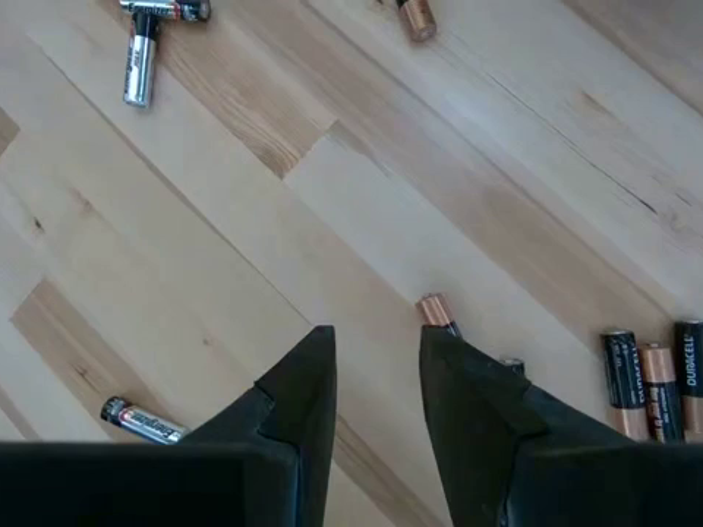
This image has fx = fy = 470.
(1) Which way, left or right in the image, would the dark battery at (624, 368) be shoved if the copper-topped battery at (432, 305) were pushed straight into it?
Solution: right
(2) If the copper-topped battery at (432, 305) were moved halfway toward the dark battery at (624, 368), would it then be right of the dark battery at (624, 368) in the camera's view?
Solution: no
